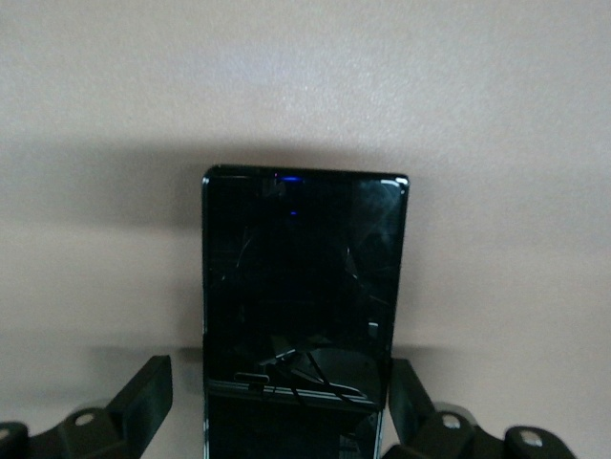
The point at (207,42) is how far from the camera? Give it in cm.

12 cm or so.

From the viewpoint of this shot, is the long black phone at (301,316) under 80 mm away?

nope

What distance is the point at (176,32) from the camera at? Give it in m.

It's roughly 0.12 m from the lens.

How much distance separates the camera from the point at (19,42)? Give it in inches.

The camera is 5 in from the point at (19,42).

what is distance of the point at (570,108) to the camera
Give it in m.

That's 0.13 m.

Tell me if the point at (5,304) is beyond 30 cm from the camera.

nope

